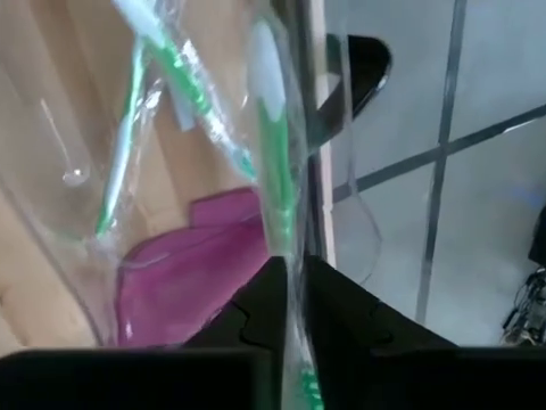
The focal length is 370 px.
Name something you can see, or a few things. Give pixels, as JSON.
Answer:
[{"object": "handle", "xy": [286, 246]}, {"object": "wrapped green toothbrush", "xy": [273, 125]}]

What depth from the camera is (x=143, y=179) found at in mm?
245

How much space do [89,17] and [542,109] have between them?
2.633 m

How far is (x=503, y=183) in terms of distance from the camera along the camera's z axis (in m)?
2.294

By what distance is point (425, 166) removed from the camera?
183.9cm

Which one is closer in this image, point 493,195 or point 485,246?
point 493,195

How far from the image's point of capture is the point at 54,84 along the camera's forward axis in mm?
198

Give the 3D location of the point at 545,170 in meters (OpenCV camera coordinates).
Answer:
(1.819, -0.232, 2.500)

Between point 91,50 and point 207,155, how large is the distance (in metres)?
0.096

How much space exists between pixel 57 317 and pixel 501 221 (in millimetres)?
2777

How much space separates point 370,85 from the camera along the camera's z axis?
0.830 ft

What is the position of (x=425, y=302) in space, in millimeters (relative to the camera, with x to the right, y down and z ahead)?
(987, 630, 2407)

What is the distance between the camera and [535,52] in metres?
1.927

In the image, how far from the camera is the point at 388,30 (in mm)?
1388

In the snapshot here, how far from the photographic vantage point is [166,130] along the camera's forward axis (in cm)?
23.9

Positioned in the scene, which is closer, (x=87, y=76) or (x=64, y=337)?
(x=87, y=76)

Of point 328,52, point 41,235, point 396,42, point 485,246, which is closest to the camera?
point 41,235

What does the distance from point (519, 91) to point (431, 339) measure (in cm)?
240.4
